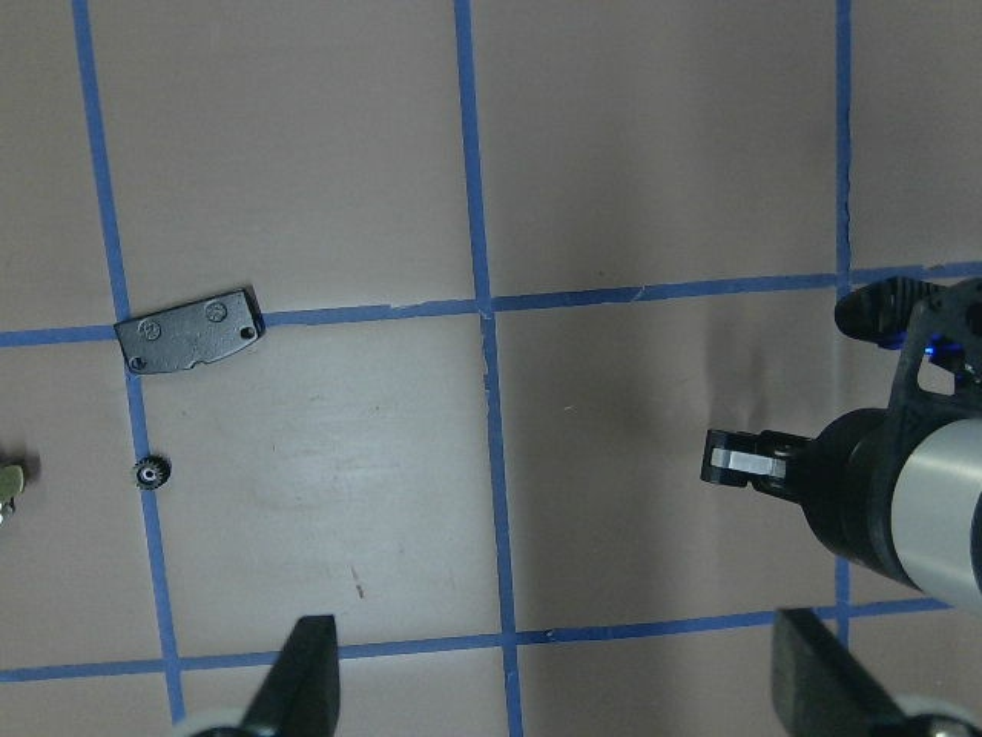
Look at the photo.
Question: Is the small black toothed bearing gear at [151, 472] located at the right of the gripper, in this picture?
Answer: Nope

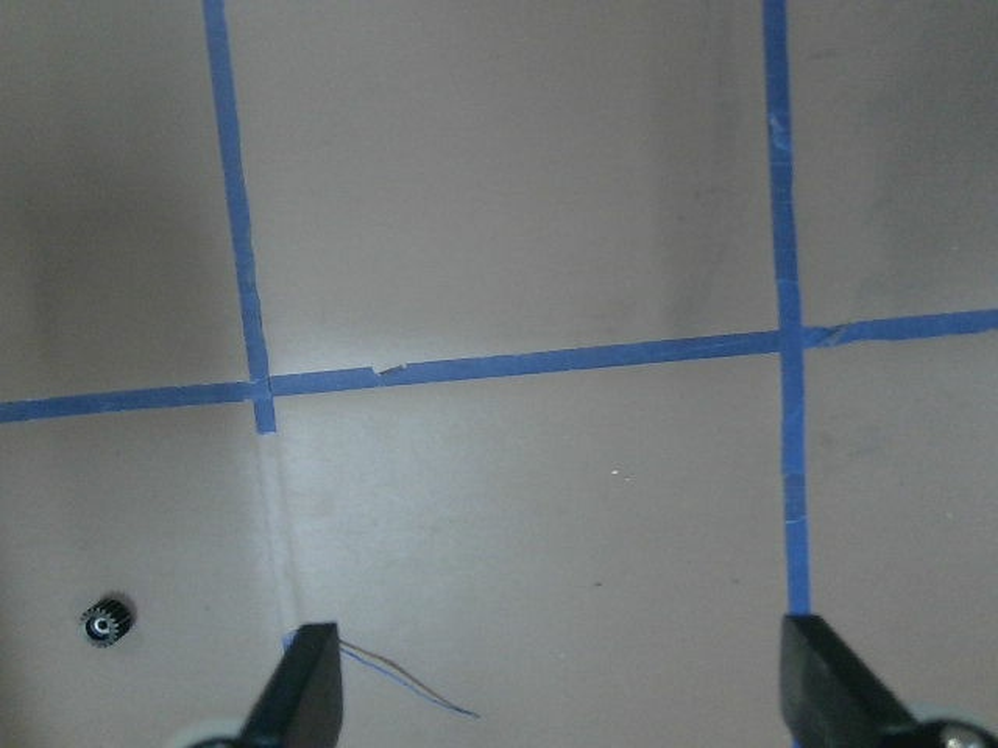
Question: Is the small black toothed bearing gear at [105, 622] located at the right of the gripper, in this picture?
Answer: Nope

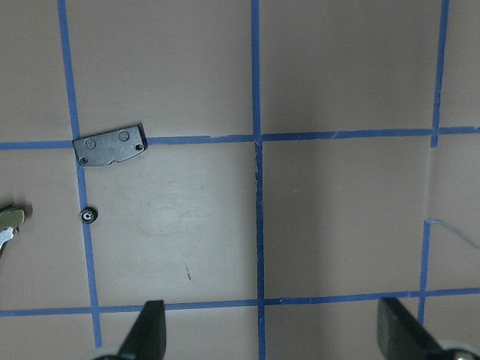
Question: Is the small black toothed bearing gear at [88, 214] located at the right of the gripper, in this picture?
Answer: Nope

